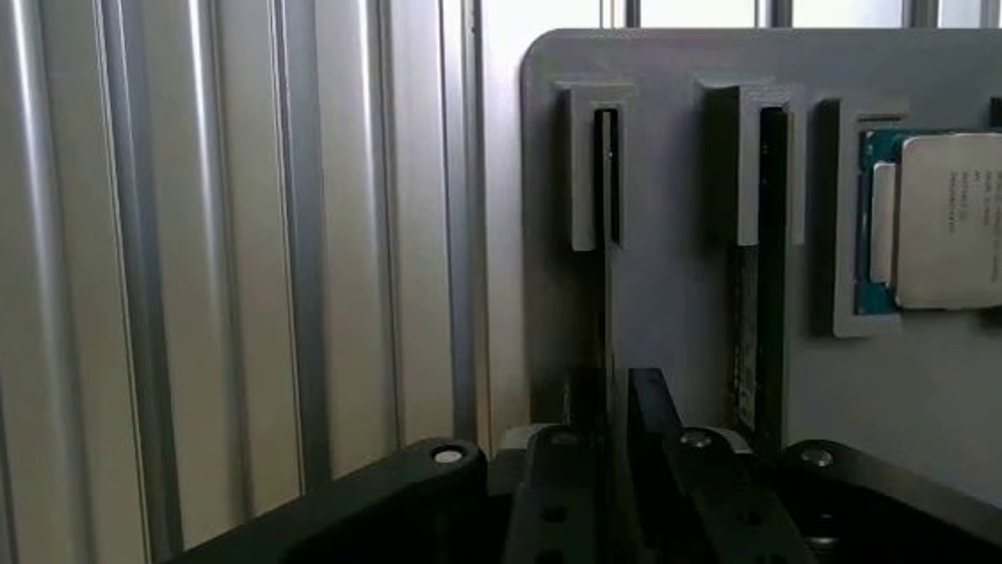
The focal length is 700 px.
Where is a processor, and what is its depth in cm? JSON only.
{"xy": [965, 221], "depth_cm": 16.7}
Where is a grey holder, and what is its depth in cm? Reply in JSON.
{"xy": [919, 429], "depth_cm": 18.7}
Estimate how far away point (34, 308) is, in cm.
17.2
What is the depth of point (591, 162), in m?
0.150
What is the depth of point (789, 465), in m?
0.102
